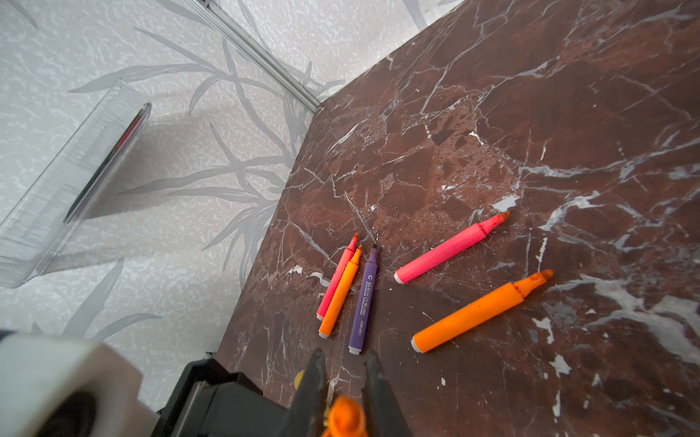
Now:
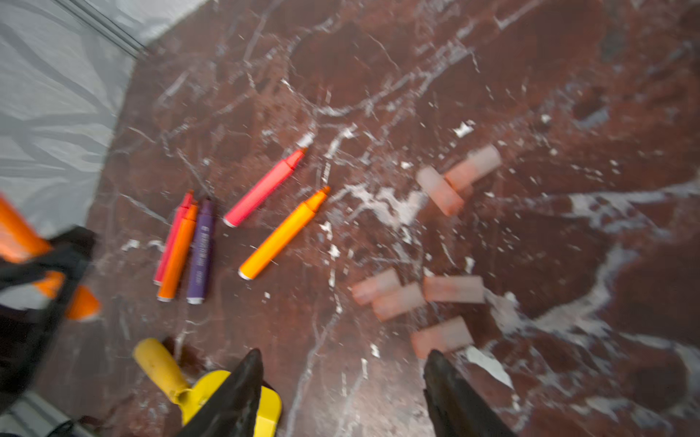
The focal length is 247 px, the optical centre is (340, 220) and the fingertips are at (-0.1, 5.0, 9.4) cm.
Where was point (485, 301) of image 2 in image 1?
out of view
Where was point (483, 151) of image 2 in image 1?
out of view
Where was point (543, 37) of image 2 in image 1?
out of view
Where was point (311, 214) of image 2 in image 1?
[519, 300]
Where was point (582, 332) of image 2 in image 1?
out of view
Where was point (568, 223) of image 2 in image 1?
out of view
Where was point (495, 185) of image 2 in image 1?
out of view
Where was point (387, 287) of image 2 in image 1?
out of view
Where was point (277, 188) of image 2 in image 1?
[462, 253]
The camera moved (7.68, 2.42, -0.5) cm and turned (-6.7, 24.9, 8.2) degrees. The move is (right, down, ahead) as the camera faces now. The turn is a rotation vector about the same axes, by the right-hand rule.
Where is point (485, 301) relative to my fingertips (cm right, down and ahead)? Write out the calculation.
Same point in image 1: out of view, so can't triangulate
Depth ≈ 16.2 cm
Right of the camera ≈ 9.6 cm
Down from the camera ≈ 5.0 cm
Offset = (right, down, depth) − fingertips = (9.6, 5.0, 16.2) − (-0.1, 5.0, 9.4) = (9.7, 0.0, 6.8) cm
Would the fingertips close on that exact spot? no
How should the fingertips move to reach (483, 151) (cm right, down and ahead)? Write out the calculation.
Same point in image 1: out of view, so can't triangulate
Depth ≈ 17.6 cm
Right of the camera ≈ 10.2 cm
Down from the camera ≈ -4.6 cm
Offset = (right, down, depth) − fingertips = (10.2, -4.6, 17.6) − (-0.1, 5.0, 9.4) = (10.3, -9.6, 8.2) cm
Would the fingertips close on that exact spot? no
